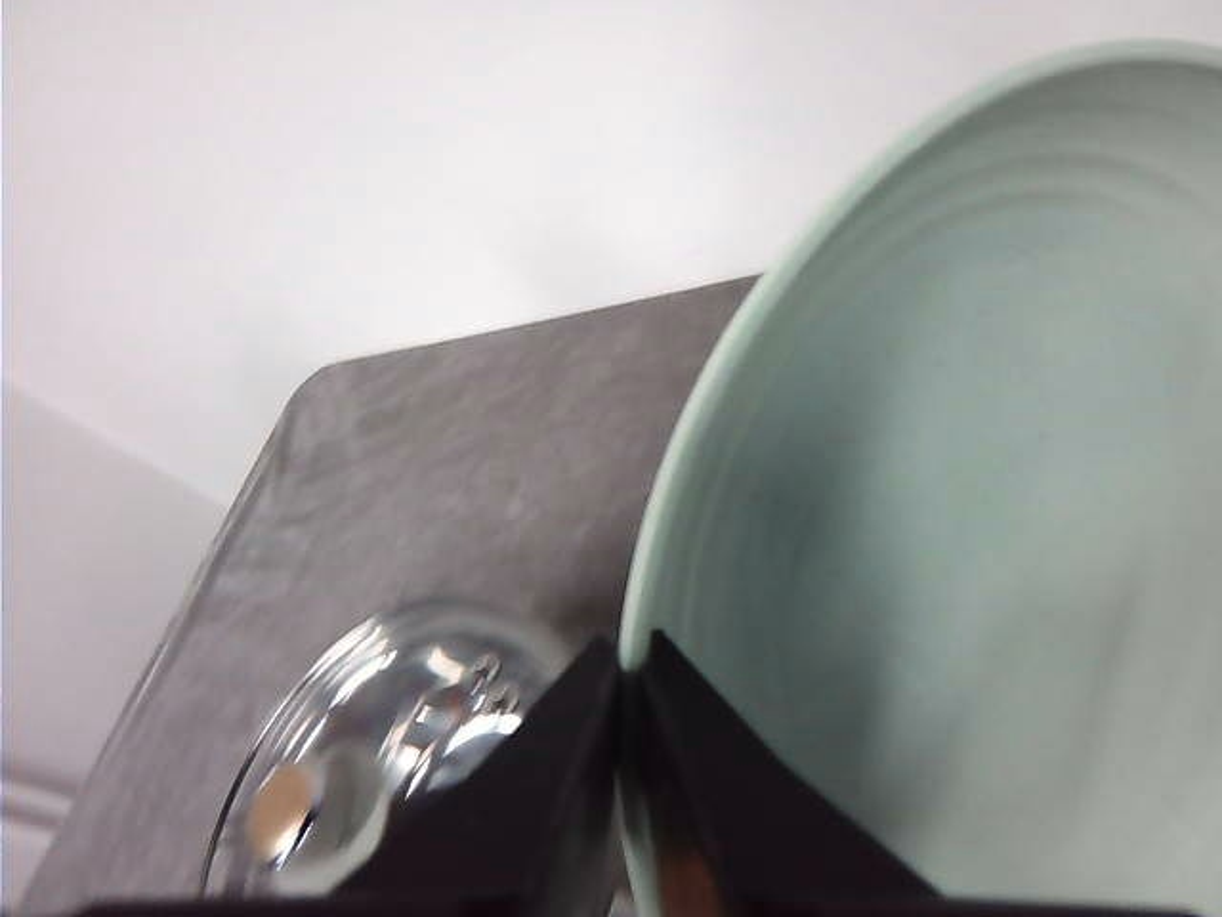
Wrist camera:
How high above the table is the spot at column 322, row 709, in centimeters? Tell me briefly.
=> It's 14.5 centimetres up.
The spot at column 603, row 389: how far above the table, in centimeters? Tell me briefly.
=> Its height is 0.0 centimetres.
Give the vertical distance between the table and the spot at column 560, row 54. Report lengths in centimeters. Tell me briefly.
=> Its height is 20.9 centimetres.
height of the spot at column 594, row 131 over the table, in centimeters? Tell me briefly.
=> Its height is 15.2 centimetres.
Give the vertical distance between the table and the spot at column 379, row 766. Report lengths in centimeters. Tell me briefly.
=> It's 16.4 centimetres up.
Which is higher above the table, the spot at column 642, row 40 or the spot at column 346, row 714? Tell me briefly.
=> The spot at column 642, row 40 is higher.
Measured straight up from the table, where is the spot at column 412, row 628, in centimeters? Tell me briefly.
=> It's 14.9 centimetres up.
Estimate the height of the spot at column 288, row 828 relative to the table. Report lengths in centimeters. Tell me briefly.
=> Its height is 19.2 centimetres.
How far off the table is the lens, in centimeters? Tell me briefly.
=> The camera is at 43.2 centimetres.
